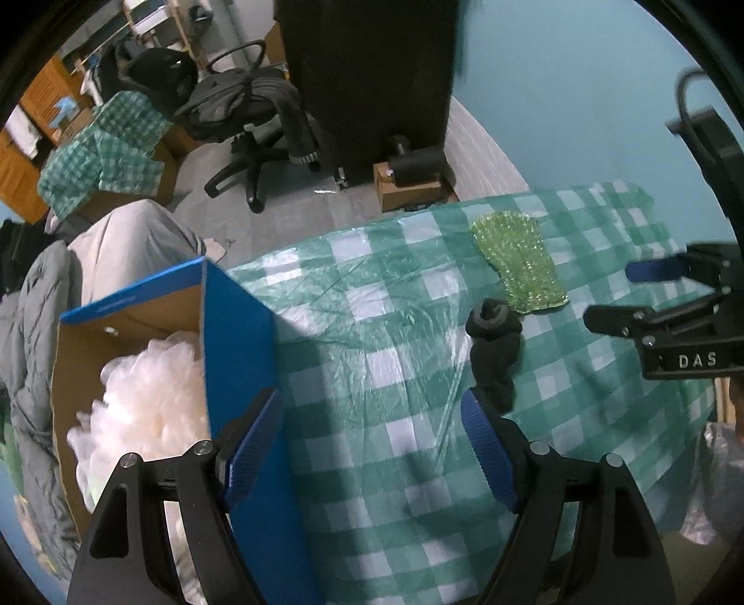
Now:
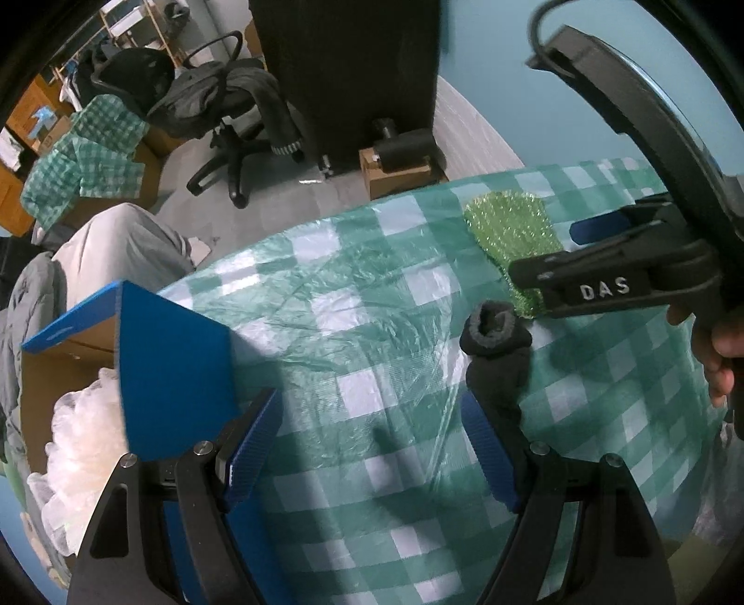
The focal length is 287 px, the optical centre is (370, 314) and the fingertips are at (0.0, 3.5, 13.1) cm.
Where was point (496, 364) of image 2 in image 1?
[493, 344]
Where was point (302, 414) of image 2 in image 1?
[335, 383]
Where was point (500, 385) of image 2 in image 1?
[496, 360]
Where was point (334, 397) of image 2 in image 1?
[363, 370]
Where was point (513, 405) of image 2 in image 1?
[506, 378]
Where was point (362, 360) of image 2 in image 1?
[387, 340]
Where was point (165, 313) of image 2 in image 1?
[231, 292]
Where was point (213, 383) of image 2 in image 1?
[261, 354]
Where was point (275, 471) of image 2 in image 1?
[307, 434]
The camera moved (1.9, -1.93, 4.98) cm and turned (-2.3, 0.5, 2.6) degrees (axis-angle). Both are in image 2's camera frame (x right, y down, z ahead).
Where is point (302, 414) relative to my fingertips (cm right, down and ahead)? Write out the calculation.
Match in image 1: (335, 383)
Lens distortion: too large to triangulate
Estimated depth ≈ 19.0 cm
Right of the camera ≈ -4.8 cm
Down from the camera ≈ 7.1 cm
Offset = (right, down, depth) - fingertips = (-4.8, 7.1, 19.0) - (0.0, 3.5, 13.1) = (-4.8, 3.6, 5.9) cm
If I closed now, would that point be between the fingertips? no
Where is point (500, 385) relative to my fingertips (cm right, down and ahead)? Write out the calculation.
Match in image 1: (496, 360)
Lens distortion: small
With the camera's turn undone = (496, 360) rotated by (2.3, -0.5, -2.6) degrees = (494, 342)
Parallax in y = 342 - 385 = -43 px
Pixels from centre = 342 - 314 = 28 px
Depth = (focal length * move down - pixels from centre * move ahead) / parallax = (287 * (-1.93) - 28 * 4.98) / (-43) = (-553.91 - 139.44) / (-43) = -693.35 / (-43) = 16.1 cm
Right of the camera ≈ 8.0 cm
Down from the camera ≈ 4.4 cm
Offset = (right, down, depth) - fingertips = (8.0, 4.4, 16.1) - (0.0, 3.5, 13.1) = (8.0, 0.9, 3.0) cm
If I closed now, would that point be between the fingertips? no
